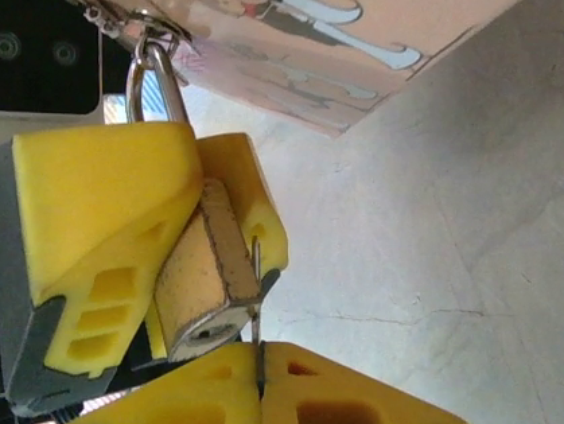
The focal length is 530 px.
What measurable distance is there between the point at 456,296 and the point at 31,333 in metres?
0.159

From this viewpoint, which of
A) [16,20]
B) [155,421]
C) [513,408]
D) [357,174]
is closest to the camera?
[155,421]

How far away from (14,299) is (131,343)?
43 mm

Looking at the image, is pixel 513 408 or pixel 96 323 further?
pixel 513 408

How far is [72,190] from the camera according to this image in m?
0.093

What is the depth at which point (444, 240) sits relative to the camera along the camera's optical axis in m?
0.218

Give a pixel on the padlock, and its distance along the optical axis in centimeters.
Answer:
(194, 277), 9.5 centimeters

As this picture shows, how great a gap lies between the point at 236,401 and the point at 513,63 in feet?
0.561

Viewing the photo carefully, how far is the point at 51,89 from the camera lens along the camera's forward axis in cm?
16.1

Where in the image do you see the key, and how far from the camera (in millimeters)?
[259,358], 84 millimeters

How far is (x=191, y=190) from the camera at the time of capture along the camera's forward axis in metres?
0.091

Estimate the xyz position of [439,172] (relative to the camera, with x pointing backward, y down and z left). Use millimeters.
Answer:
(-224, -17, -66)

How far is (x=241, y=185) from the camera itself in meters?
0.102

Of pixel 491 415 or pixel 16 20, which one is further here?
pixel 491 415

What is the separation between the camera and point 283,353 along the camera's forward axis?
87mm

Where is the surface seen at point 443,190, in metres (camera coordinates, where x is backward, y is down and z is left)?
(-0.221, -0.009, -0.066)

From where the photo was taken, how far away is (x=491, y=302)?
19.2cm

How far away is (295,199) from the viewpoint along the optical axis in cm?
34.8
